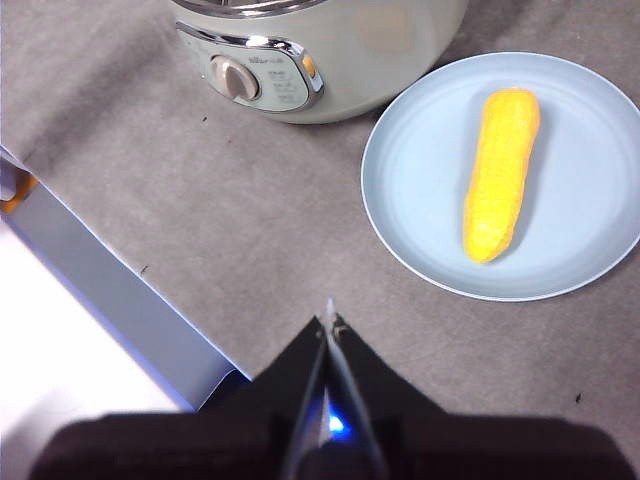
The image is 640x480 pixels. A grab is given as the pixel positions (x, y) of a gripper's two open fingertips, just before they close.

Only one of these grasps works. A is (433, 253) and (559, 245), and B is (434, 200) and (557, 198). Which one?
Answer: B

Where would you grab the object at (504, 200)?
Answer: [[457, 178], [540, 187]]

